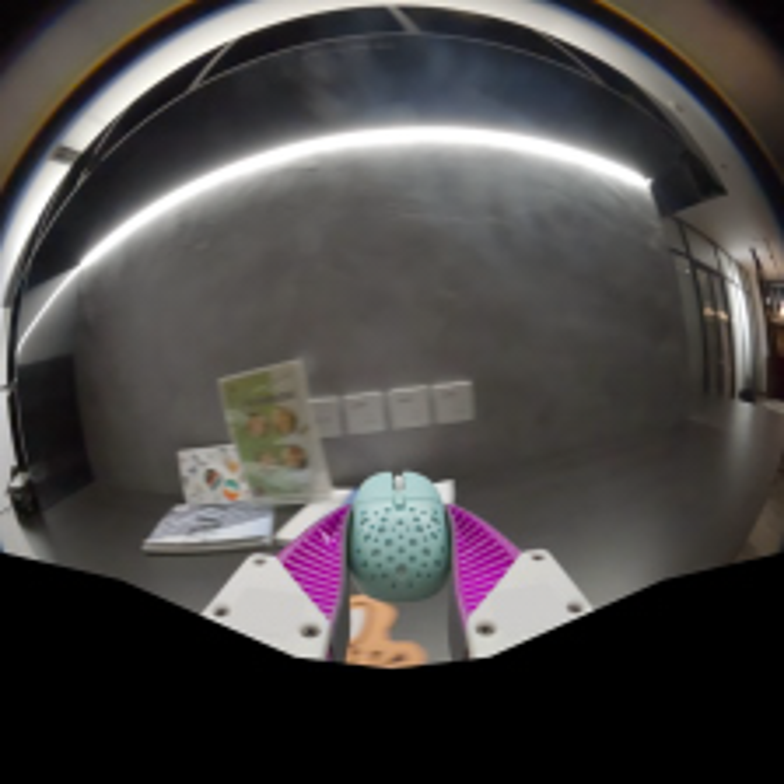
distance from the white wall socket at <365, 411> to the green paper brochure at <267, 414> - 8.7 inches
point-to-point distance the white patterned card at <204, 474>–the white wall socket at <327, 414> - 14.9 inches
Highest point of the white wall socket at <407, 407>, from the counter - 8.8 inches
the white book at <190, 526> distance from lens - 20.0 inches
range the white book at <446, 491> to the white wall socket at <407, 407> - 8.4 inches
